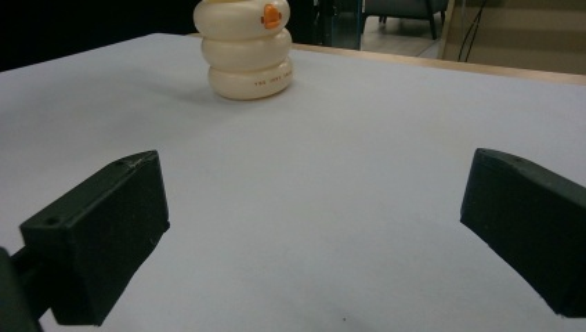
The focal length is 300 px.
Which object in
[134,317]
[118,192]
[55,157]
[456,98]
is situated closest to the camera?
[118,192]

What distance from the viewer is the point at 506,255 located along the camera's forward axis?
0.258ft

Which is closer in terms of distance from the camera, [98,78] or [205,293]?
[205,293]

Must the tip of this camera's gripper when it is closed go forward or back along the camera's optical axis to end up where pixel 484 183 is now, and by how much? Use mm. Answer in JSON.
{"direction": "back", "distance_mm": 29}

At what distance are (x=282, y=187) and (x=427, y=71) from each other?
0.28 meters

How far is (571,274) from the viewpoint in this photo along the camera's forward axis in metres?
0.06

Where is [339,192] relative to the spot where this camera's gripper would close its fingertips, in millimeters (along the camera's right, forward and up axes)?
(23, 94, -12)

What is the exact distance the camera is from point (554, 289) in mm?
67

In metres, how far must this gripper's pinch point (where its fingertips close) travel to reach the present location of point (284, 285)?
0.07

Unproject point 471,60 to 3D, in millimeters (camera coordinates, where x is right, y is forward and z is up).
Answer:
(803, 1335, 472)

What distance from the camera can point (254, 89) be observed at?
32.8 cm

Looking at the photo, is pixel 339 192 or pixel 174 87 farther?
pixel 174 87

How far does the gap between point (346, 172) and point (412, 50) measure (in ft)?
9.76

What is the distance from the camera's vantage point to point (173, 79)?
0.42 meters

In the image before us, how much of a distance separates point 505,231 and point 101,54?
69.0cm

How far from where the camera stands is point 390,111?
29.8cm

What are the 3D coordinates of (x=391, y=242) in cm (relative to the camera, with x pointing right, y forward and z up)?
(5.6, 16.9, -4.3)

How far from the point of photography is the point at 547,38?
1.15m

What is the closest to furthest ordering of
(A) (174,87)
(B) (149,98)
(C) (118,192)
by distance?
(C) (118,192), (B) (149,98), (A) (174,87)

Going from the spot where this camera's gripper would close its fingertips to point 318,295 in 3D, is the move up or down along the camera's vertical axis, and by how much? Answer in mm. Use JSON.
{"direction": "down", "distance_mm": 57}

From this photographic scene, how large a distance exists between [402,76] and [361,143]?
16.7cm

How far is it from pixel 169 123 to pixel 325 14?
150.4cm

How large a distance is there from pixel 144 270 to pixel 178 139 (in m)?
0.15

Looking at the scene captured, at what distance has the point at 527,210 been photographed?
7.2 cm

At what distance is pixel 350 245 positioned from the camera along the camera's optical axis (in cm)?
17.0

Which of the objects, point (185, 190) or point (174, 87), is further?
point (174, 87)

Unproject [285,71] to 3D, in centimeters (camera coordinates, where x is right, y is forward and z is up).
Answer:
(-0.8, 34.0, 10.7)
